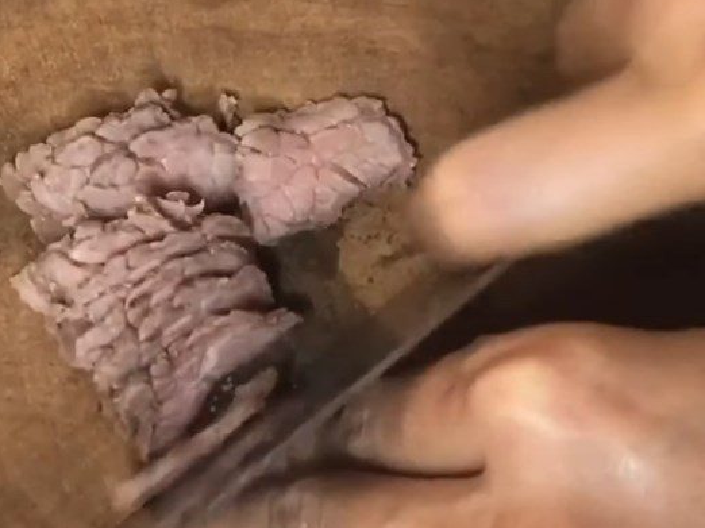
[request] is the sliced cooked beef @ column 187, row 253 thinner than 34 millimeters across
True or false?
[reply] False.
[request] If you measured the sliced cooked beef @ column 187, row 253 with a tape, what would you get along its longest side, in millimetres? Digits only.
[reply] 93
